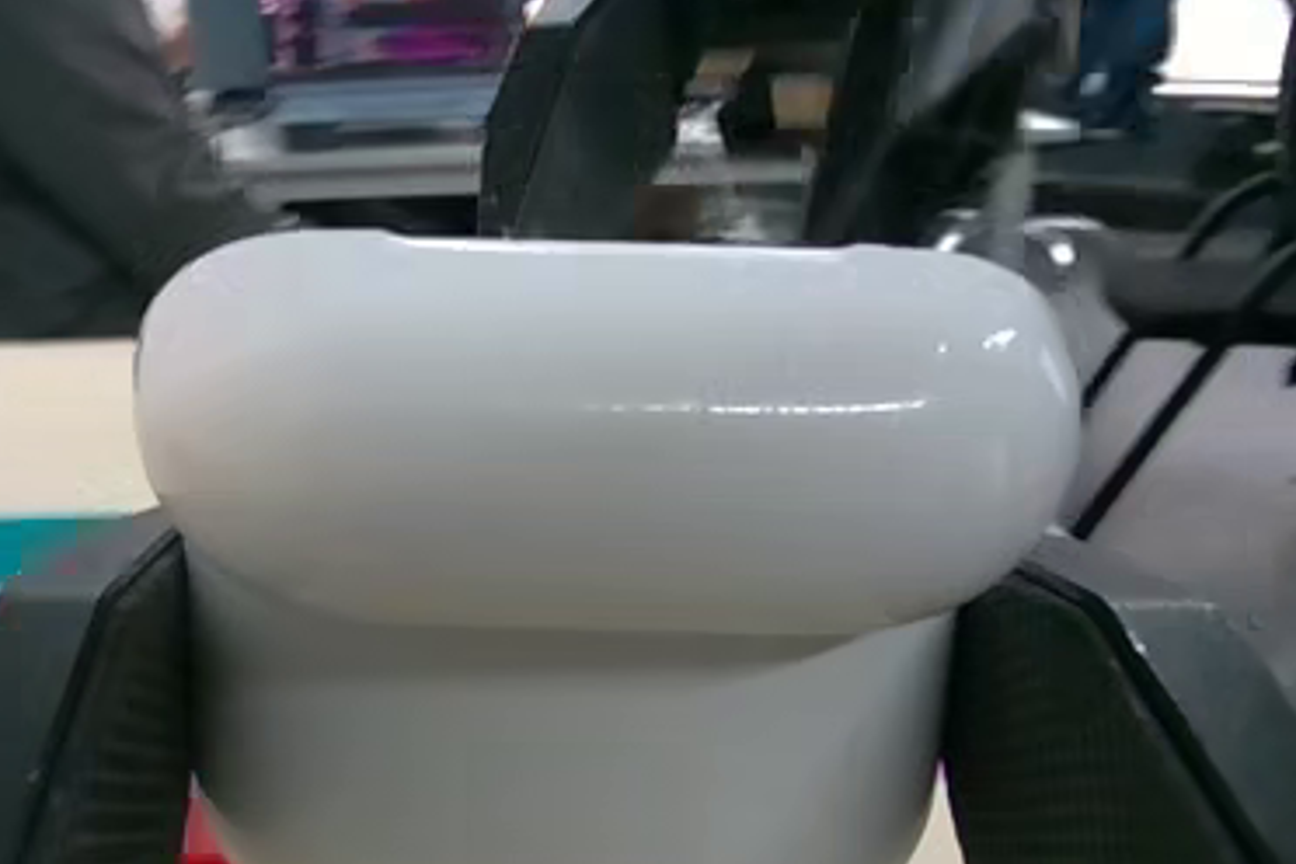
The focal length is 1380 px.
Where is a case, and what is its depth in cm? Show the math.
Position in the image: (607, 587)
Endpoints: (194, 580), (960, 604)
Size in pixels = sqrt((960 - 194)**2 + (604 - 580)**2) = 766 px
Physical size ~ 4.7 cm
Depth = focal length * physical size / size in pixels = 1380 * 4.7 / 766 = 8.5 cm
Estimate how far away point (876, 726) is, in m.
0.087
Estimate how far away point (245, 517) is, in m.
0.076
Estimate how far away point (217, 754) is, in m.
0.091
